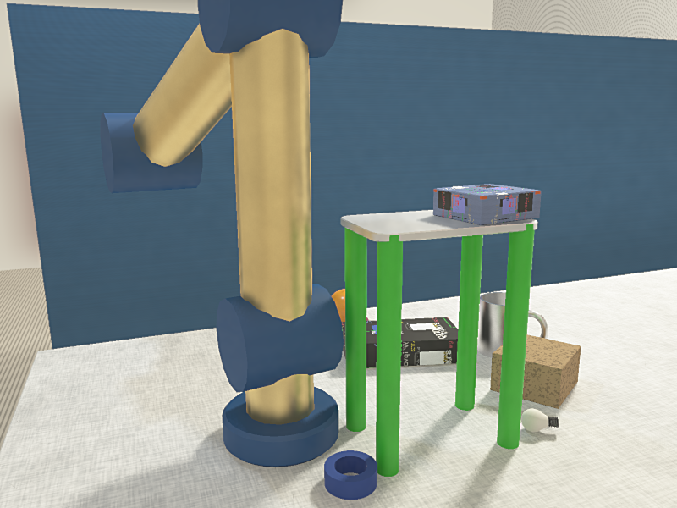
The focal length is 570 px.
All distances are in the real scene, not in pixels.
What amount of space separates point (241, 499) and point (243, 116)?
1.175 ft

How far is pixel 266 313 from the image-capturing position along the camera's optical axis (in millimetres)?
565

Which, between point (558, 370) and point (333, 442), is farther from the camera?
point (558, 370)

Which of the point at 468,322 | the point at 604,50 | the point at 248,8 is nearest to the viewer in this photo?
the point at 248,8

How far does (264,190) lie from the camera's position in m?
0.536

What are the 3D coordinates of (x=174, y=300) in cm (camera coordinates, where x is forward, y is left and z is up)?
(115.9, 33.5, -9.6)

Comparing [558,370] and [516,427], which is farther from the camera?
[558,370]

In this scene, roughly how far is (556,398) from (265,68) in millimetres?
509

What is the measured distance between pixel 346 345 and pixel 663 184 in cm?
132.0

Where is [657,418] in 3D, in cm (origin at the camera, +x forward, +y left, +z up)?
(66.6, -37.5, -19.4)

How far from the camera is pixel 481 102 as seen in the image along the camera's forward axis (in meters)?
1.309

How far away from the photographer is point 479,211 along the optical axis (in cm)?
54.0

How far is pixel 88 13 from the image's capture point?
99.8cm

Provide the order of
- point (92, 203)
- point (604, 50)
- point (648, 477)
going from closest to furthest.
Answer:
point (648, 477) → point (92, 203) → point (604, 50)

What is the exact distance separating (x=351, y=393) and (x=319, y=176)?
662 millimetres

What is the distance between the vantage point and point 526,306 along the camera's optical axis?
573 millimetres

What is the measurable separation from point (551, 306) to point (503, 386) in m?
0.529

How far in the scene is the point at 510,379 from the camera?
590 millimetres

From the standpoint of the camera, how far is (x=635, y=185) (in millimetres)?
1527

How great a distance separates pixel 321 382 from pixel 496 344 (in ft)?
0.872

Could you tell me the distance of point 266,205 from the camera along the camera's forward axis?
0.539 m

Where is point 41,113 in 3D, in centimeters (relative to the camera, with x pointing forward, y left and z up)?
(100.5, 52.9, 25.0)
